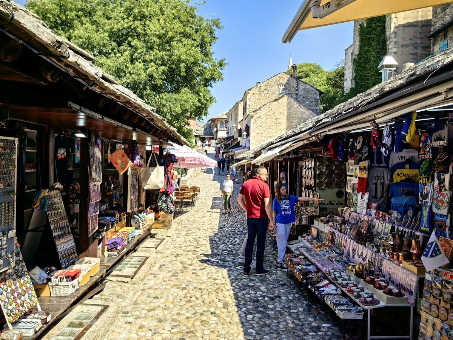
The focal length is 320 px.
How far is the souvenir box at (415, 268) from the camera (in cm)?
429.3
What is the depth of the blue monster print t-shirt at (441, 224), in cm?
425.8
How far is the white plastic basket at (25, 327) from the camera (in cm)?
356.1
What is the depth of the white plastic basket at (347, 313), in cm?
429.7
